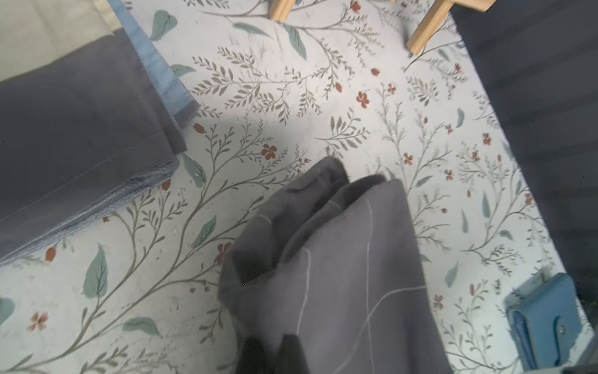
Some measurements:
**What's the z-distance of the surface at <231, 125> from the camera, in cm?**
27.7cm

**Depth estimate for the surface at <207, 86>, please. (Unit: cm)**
27.1cm

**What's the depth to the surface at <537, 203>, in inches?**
21.1in

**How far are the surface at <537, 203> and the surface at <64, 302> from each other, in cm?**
60.0cm

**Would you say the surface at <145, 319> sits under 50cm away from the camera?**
Yes

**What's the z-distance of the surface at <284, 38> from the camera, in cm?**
31.6cm

